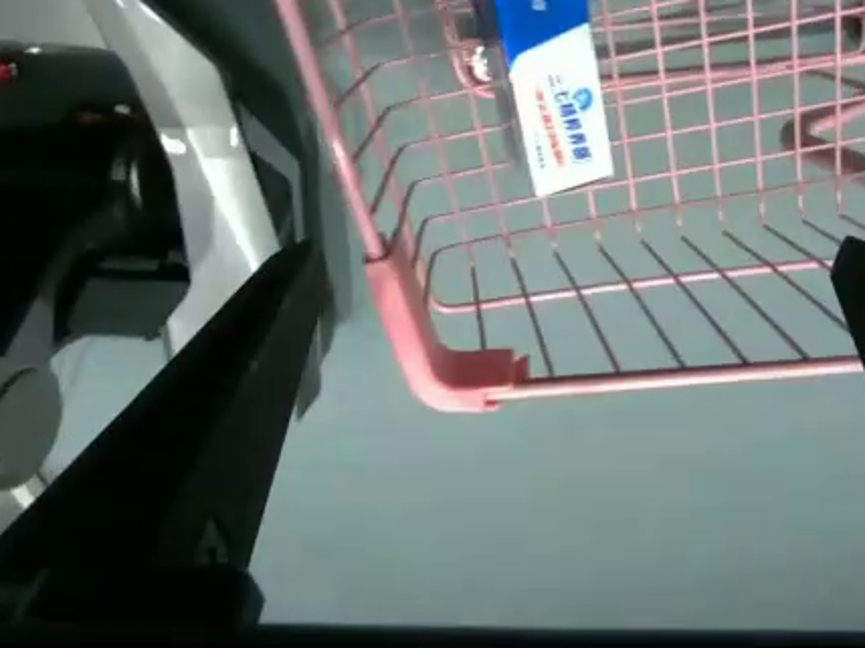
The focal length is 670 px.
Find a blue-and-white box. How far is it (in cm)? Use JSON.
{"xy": [542, 43], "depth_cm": 27.9}
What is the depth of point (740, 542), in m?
1.395
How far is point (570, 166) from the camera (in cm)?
30.8
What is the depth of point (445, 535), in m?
1.332
